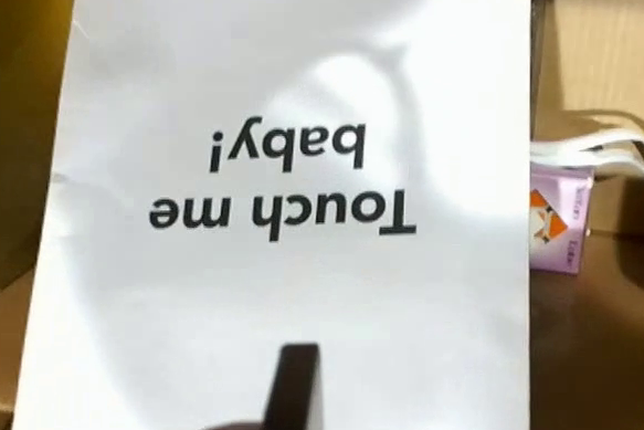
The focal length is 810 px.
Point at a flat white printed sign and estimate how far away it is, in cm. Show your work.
Position in the image: (302, 307)
Edges: (45, 211), (527, 211)
Span in pixels = 527 - 45 = 482 px
Physical span ≈ 23.2 cm
Depth = focal length * physical span / span in pixels = 810 * 23.2 / 482 = 39.0 cm
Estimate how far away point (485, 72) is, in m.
0.378
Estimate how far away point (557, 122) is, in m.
0.508
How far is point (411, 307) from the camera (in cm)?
35.3
